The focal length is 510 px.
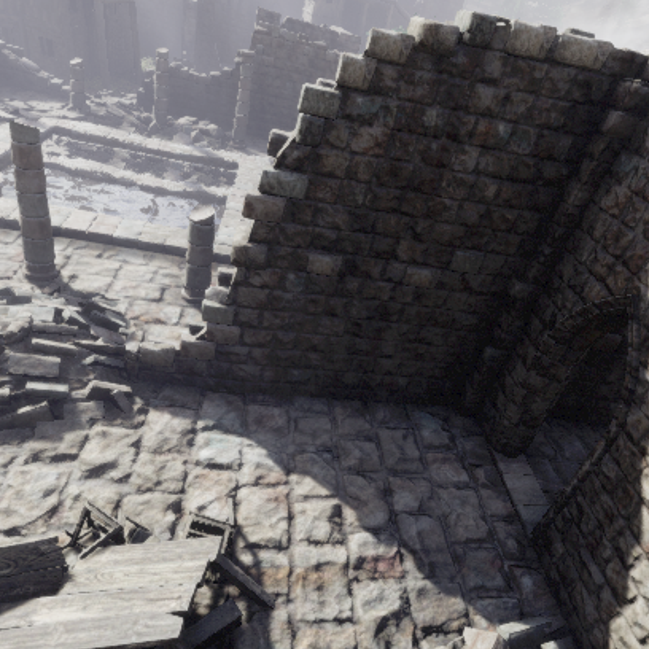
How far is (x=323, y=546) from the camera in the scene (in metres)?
7.54

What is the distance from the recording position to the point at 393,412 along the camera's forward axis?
1034 centimetres

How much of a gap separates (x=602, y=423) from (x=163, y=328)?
1018 cm

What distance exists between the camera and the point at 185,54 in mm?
35864

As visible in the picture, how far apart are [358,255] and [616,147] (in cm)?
418

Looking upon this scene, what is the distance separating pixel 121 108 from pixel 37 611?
73.7 feet

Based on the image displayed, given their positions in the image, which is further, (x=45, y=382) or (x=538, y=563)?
(x=45, y=382)

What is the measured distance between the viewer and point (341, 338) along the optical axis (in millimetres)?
9633

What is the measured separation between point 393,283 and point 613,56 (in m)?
4.55

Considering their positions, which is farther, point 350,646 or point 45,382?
point 45,382

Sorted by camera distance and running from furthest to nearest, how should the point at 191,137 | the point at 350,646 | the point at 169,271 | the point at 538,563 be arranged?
the point at 191,137, the point at 169,271, the point at 538,563, the point at 350,646

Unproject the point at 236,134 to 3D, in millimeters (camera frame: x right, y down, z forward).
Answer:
(-3966, -8582, 23797)

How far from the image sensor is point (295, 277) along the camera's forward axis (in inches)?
349

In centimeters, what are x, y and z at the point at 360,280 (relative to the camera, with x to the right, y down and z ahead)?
(65, -75, 901)

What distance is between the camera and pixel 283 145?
26.2 feet

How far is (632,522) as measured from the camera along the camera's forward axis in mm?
6229

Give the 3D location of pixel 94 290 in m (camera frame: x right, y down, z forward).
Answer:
(-5.27, -0.75, 11.99)

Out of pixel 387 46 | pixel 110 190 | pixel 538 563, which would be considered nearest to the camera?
pixel 387 46

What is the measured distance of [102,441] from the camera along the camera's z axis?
841 cm

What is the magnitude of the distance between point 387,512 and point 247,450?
2626mm

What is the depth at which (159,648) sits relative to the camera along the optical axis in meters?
5.76

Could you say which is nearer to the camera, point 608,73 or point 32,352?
point 608,73

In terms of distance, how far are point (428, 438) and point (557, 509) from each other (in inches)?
111
